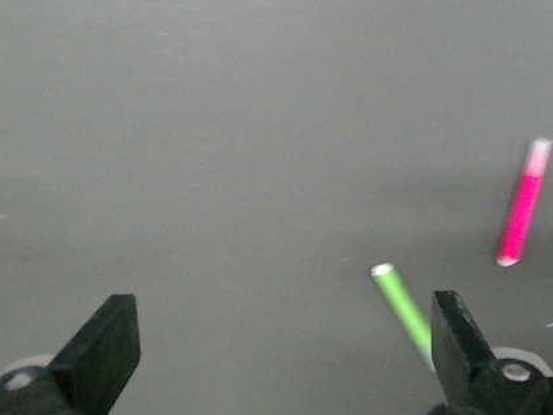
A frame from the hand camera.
Am I to the right of the pink marker @ (513, 243), meaning I should slide left? (Y/N)
Answer: N
What's the camera depth reading for the pink marker @ (513, 243)?
Answer: Roughly 51.0 centimetres
